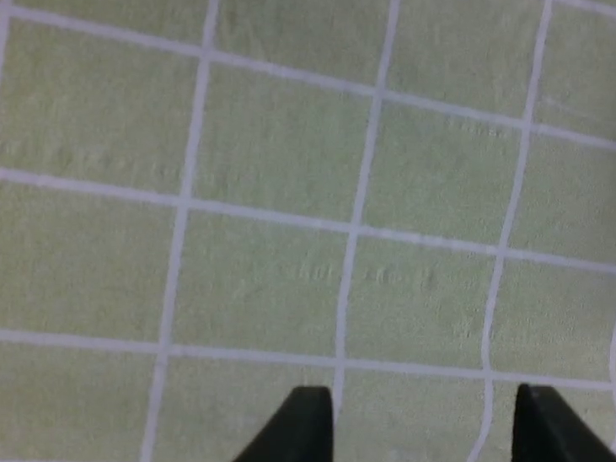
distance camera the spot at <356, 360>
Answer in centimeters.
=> About 22.5 centimeters
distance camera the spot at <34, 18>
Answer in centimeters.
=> About 19.8 centimeters
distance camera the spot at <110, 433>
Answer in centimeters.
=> About 21.3 centimeters
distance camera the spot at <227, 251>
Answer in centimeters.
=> About 21.4 centimeters
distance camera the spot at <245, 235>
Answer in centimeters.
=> About 21.4 centimeters
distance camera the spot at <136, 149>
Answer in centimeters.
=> About 20.6 centimeters
